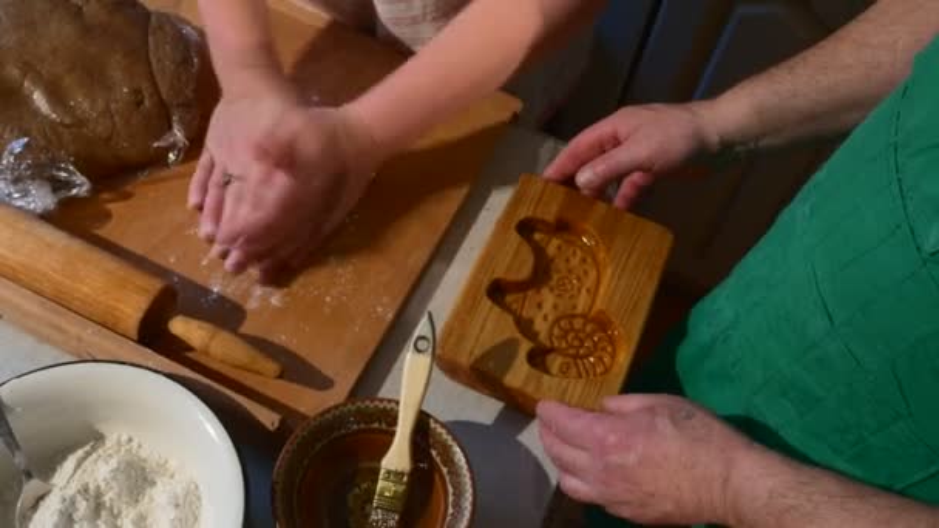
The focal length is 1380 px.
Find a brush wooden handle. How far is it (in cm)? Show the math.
Location: (411, 396)
Opposite edges: (396, 470), (428, 314)
Apparent size = sqrt((428 - 396)**2 + (470 - 314)**2) = 159 px
Real size ~ 12.2 cm
Distance from the camera = focal length * real size / apparent size = 1380 * 12.2 / 159 = 105.9 cm
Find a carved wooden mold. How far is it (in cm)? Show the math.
Location: (555, 300)
Opposite edges: (487, 392), (620, 213)
Apparent size = sqrt((620 - 487)**2 + (392 - 213)**2) = 223 px
Real size ~ 18.9 cm
Distance from the camera = focal length * real size / apparent size = 1380 * 18.9 / 223 = 117.0 cm
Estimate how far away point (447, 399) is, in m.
1.164
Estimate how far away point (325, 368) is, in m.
1.151
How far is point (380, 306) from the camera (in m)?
1.189
